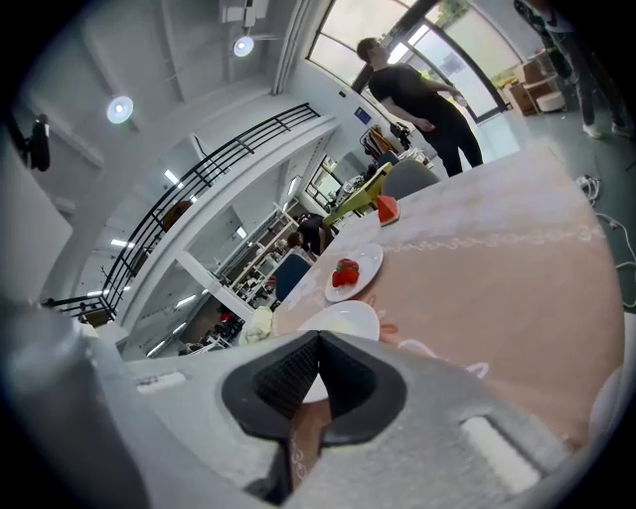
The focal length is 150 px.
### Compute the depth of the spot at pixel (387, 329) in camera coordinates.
The spot at pixel (387, 329) sits about 15.7 centimetres away.

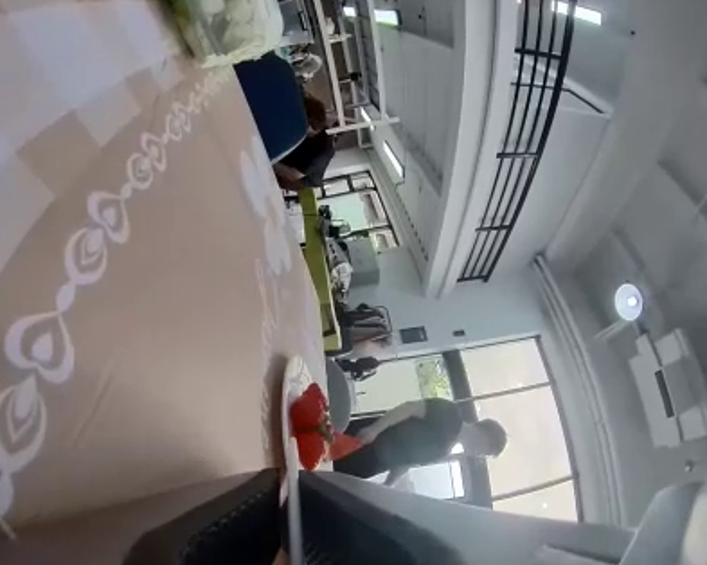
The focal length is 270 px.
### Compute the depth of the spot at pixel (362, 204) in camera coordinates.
The spot at pixel (362, 204) sits about 560.6 centimetres away.

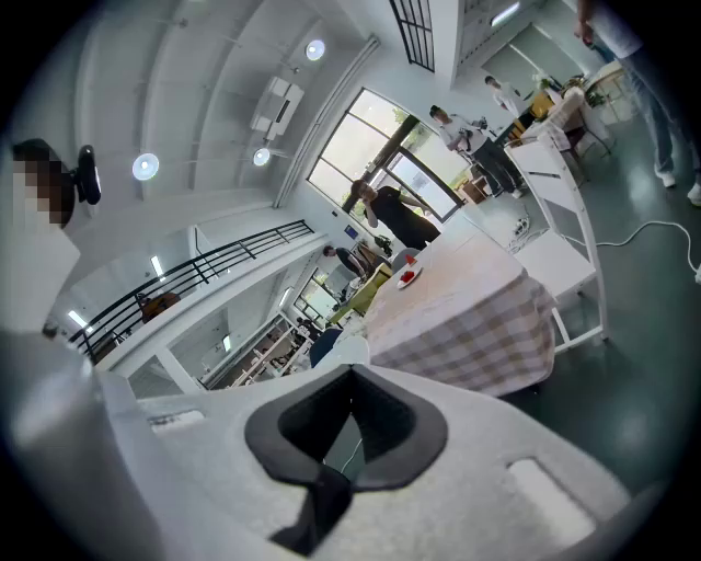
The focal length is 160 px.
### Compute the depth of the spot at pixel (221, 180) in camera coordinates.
The spot at pixel (221, 180) sits about 341.8 centimetres away.

